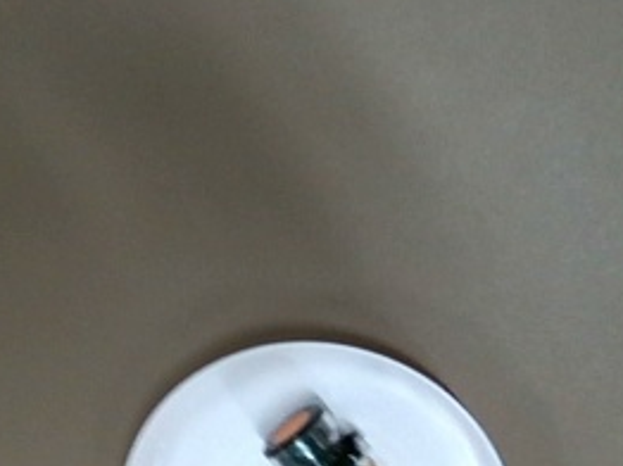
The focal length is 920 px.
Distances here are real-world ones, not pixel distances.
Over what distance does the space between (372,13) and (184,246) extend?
0.432 ft

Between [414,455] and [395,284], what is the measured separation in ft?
0.263

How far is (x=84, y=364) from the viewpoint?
438 millimetres

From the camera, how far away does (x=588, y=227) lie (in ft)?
1.355

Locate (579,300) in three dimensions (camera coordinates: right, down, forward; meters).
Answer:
(0.116, 0.031, 0.417)

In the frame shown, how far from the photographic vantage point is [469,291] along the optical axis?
421 millimetres

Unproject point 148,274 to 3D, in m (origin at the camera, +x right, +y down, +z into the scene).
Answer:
(-0.077, 0.020, 0.430)

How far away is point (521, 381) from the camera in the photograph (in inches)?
16.70

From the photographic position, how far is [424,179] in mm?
416

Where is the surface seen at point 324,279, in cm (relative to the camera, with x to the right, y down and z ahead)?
(0.5, 2.2, 42.5)

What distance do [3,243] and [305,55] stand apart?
16.8 centimetres

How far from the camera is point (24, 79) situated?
0.423 metres

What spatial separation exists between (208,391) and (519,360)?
0.142 metres

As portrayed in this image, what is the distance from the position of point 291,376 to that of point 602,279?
14.3 cm

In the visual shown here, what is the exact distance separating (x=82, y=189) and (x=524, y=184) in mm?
199

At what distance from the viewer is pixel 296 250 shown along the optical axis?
42.4 centimetres

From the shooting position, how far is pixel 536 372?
0.423 metres

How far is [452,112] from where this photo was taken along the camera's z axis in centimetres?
41.1
